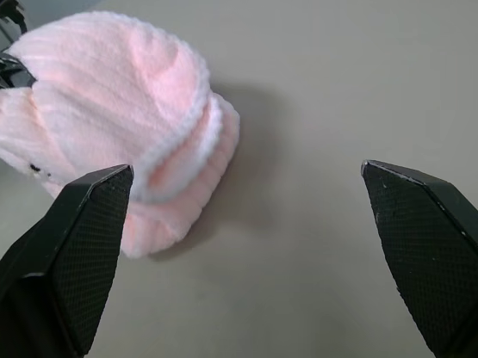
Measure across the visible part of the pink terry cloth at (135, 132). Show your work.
Real size ≈ 14.8 cm
Edges: (17, 41), (212, 192)
Apparent size = √((212 − 17)² + (192 − 41)²) = 247 px
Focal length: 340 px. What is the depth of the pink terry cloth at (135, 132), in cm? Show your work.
Distance from the camera = focal length × real size / apparent size = 340 × 14.8 / 247 = 20.4 cm
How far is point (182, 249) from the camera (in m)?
0.19
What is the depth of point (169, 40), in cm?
21.7
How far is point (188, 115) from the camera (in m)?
0.19
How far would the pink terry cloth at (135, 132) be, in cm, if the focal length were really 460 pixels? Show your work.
Distance from the camera = focal length × real size / apparent size = 460 × 14.8 / 247 = 27.6 cm
